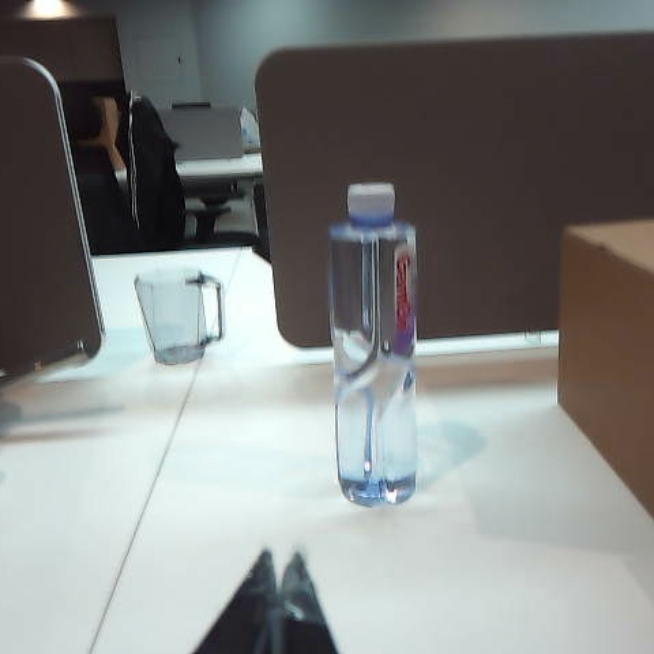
How far ahead of your fingertips is the bottle at pixel (372, 251), counting only the way the gripper faces? (in centimetres) No need to be exact.
=> 32
Relative to the gripper, how far over to the left or right is the bottle at pixel (372, 251)? (in centimetres) No need to be exact.
=> 3 right
